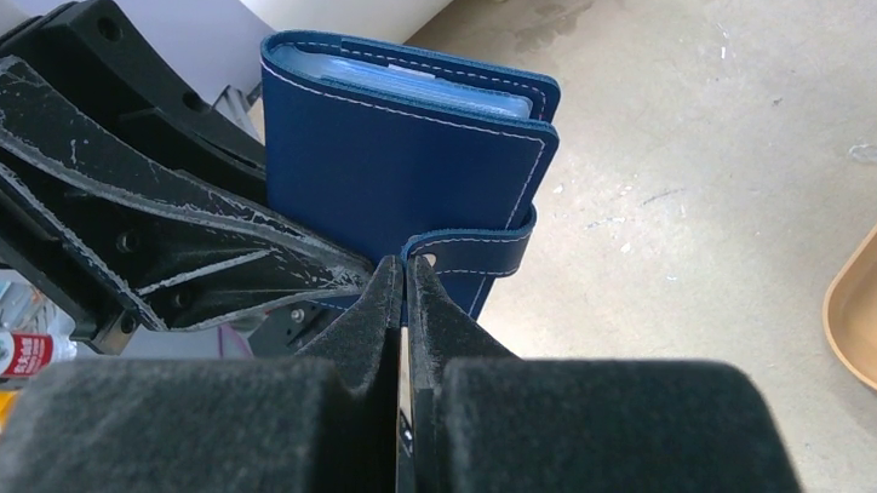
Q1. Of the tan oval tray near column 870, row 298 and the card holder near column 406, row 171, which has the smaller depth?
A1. the card holder

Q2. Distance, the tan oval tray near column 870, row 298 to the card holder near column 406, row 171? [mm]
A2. 299 mm

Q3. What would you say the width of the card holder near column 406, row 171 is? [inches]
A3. 2.9 in

